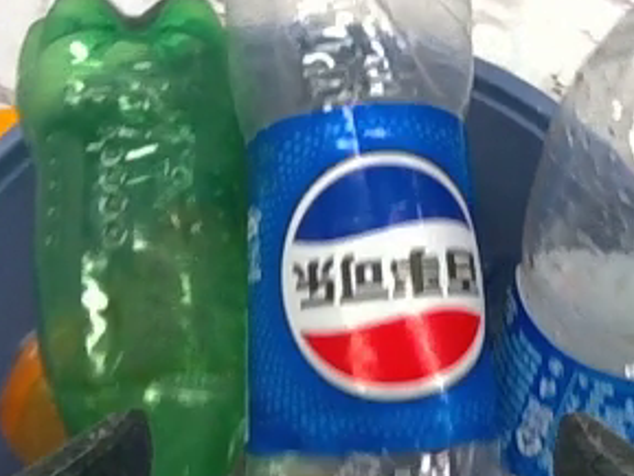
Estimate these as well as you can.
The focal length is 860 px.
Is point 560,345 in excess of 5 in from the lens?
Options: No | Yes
Yes
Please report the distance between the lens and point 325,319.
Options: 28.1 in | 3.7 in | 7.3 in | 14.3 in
7.3 in
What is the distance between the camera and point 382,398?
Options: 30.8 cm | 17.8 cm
17.8 cm
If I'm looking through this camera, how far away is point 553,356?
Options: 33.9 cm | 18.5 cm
18.5 cm
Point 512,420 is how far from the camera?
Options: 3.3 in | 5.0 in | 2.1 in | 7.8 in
7.8 in
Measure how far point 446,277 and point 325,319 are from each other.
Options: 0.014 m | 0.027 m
0.027 m
